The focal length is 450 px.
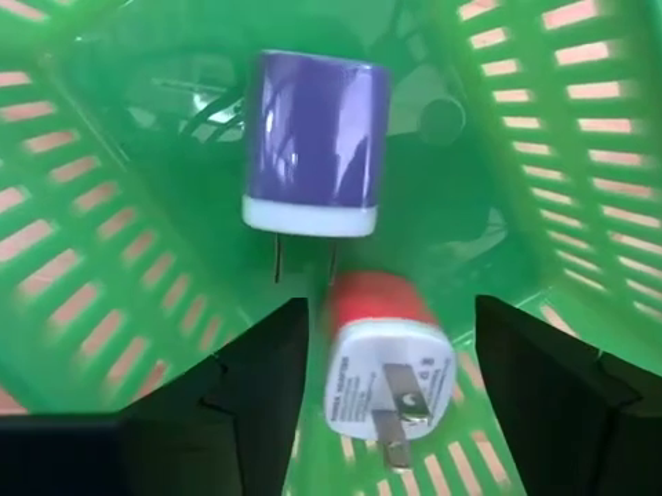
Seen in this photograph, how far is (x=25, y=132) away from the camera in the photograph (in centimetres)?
9.6

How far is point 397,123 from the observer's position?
4.62 inches

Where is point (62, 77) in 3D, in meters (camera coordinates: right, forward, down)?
(-0.062, 0.108, -0.040)

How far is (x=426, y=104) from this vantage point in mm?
116

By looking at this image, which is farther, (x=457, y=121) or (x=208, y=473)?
(x=457, y=121)

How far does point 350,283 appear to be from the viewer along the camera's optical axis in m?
0.12

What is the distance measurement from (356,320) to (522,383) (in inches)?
1.45

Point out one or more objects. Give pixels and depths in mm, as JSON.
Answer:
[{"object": "red plug", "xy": [382, 365], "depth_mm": 101}, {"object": "green tray", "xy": [582, 164], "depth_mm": 96}]

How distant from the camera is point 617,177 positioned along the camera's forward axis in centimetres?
8.7

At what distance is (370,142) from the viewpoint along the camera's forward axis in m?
0.09

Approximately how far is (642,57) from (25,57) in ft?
0.39

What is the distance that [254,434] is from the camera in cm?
6.8

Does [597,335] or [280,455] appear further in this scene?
[597,335]

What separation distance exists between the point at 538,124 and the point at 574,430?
0.07 meters

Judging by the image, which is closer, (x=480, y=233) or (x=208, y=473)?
(x=208, y=473)

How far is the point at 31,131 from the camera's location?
0.10 meters

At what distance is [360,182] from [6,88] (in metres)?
0.07

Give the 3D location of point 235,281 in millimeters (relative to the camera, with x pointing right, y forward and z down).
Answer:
(-27, 129, 9)
